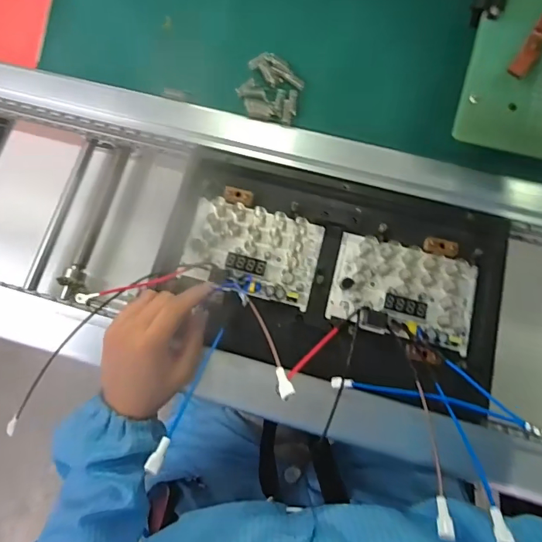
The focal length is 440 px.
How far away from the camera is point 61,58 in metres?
0.49

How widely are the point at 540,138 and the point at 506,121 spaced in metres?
0.04

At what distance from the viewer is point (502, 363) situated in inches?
23.79

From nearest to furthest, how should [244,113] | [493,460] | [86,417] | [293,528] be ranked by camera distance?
[293,528] < [86,417] < [493,460] < [244,113]

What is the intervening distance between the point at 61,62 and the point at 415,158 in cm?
42.9

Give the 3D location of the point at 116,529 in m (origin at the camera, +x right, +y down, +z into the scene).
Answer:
(-0.133, 0.219, 0.391)

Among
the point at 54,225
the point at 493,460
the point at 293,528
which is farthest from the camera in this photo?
the point at 54,225

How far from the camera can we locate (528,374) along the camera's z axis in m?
0.58

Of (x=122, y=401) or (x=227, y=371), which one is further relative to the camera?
(x=227, y=371)

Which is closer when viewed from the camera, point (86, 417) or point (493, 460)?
point (86, 417)

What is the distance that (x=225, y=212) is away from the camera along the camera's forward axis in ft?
1.51

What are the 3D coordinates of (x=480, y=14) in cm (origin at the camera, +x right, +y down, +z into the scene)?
(21.3, -26.3, 44.6)

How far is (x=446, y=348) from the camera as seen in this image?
45.0 cm

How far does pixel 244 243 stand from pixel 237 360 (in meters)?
0.12

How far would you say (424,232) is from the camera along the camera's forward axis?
18.59 inches

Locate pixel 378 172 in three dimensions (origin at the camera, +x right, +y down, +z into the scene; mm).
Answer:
(120, -113, 500)

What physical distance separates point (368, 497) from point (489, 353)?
21.5cm

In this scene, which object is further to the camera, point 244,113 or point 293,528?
point 244,113

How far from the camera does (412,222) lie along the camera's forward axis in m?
0.47

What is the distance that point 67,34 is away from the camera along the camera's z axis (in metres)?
0.49

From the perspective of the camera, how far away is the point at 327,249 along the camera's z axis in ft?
1.54

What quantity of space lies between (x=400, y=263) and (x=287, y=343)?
0.14 meters

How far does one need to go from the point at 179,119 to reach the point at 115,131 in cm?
8.0
